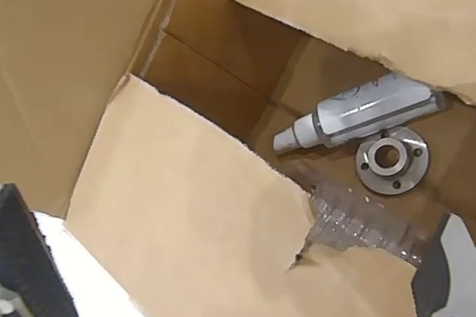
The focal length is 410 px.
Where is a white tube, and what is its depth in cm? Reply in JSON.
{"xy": [394, 100], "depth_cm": 30.6}
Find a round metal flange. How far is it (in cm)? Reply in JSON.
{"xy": [394, 162], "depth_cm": 32.8}
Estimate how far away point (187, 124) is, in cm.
23.6
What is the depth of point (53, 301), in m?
0.103
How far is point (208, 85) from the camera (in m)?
0.321
